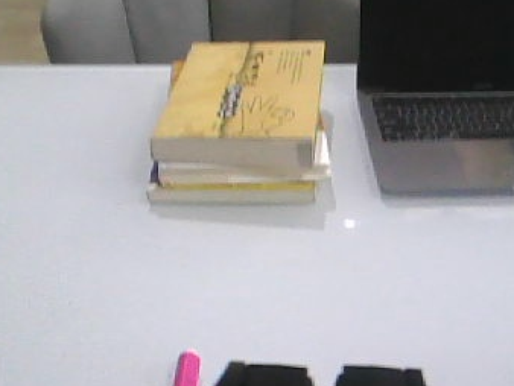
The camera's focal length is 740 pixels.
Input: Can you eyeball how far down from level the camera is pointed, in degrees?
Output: 34
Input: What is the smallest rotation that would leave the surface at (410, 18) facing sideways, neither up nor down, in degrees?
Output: 9
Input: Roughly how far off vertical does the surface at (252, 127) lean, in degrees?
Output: 87
